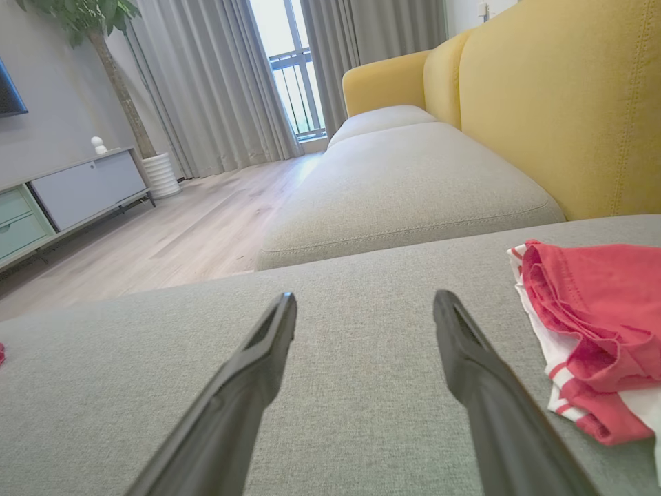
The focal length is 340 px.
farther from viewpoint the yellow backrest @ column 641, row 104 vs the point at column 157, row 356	The yellow backrest @ column 641, row 104
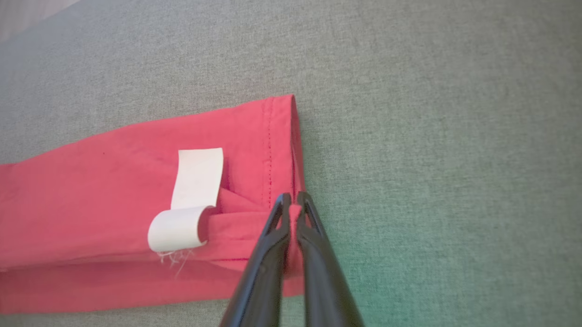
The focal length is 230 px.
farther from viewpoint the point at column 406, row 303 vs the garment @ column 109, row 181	The garment @ column 109, row 181
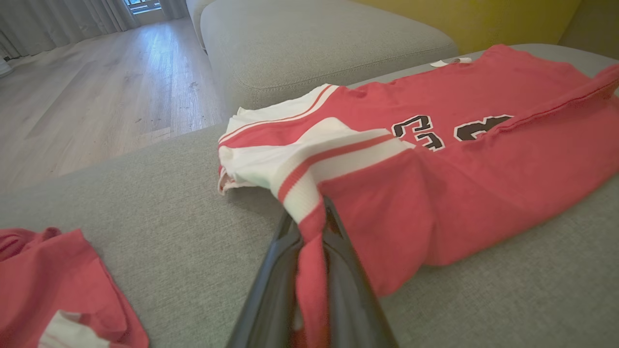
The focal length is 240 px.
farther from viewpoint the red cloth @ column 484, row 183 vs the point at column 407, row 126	The point at column 407, row 126
